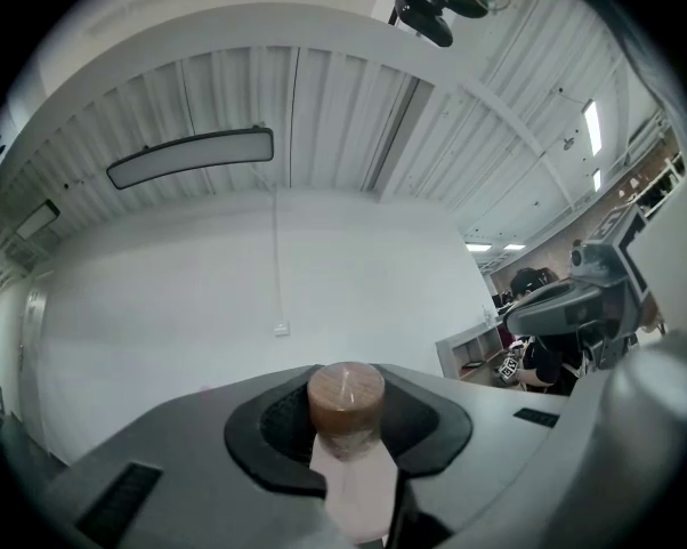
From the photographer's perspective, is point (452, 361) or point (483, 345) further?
point (483, 345)

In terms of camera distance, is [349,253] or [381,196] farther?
[381,196]

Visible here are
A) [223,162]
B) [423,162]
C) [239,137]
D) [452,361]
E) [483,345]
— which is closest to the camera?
[239,137]

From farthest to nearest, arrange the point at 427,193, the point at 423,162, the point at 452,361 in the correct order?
the point at 427,193 > the point at 423,162 > the point at 452,361

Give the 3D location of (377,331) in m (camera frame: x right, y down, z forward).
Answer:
(0.216, 0.368, 1.061)

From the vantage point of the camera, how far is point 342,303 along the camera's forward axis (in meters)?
1.099

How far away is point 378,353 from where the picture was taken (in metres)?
1.000

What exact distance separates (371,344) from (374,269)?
0.536m

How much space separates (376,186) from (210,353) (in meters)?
1.964

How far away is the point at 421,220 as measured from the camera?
1.694m

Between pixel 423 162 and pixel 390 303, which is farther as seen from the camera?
pixel 423 162

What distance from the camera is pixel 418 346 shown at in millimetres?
1071

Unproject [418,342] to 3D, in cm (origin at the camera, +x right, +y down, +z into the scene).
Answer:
(51.5, 47.3, 108.1)

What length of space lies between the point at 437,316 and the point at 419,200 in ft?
4.624

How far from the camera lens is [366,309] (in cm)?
111.2

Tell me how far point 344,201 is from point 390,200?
54.3cm

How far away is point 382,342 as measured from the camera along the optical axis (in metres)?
1.034

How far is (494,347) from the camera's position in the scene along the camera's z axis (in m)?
1.140

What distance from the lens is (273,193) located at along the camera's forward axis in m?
1.417

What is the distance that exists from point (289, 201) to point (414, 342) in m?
1.503

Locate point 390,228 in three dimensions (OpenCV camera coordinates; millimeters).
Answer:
(431, -419, 1514)

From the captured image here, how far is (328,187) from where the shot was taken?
159.6cm

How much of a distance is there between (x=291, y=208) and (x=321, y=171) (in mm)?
450
